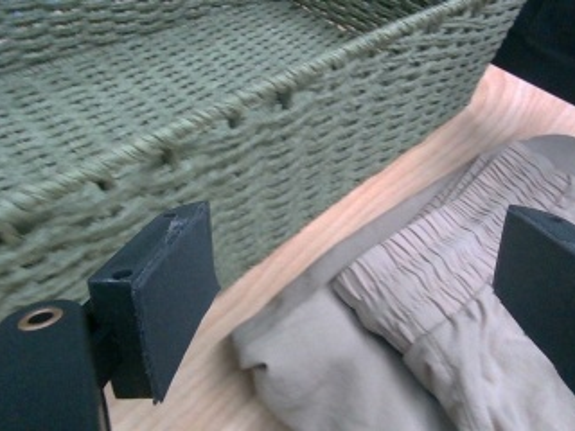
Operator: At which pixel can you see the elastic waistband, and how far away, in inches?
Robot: (450, 243), 8 inches
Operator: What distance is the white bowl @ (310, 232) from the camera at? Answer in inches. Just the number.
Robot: Can't see any white bowl.
